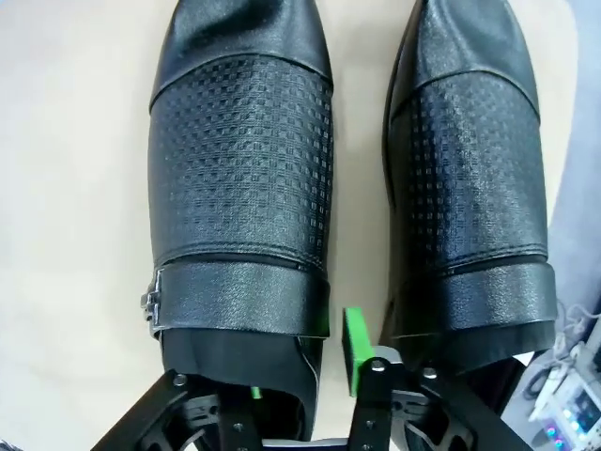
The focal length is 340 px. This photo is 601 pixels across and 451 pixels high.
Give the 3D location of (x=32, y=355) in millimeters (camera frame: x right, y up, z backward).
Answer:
(-250, -115, -232)

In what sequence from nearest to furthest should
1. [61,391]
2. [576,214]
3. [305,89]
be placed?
[305,89]
[61,391]
[576,214]

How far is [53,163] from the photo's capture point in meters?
0.169

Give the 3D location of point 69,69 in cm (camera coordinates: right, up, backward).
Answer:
(-13.3, 9.4, -14.8)

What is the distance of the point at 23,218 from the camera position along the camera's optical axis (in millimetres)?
182

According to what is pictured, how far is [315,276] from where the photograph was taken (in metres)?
0.114

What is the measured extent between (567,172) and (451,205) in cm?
140.3

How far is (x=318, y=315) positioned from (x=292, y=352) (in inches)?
0.67

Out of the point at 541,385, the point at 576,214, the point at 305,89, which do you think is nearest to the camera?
the point at 305,89

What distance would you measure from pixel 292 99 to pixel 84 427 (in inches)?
14.86

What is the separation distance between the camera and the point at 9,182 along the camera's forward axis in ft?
0.563

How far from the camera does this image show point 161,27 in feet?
0.473

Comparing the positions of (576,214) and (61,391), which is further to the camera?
(576,214)

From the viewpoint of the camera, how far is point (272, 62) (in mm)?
118

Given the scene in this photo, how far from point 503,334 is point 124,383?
0.272m

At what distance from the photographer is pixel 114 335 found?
0.714ft

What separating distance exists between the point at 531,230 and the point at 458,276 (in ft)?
0.118

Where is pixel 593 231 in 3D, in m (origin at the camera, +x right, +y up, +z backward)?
(1.352, 0.003, -1.159)

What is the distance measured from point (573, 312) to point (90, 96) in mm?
1974

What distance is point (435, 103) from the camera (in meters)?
0.125

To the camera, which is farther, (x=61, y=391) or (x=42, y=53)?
(x=61, y=391)

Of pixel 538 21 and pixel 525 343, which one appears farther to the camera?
pixel 538 21

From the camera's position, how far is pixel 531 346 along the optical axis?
0.321ft
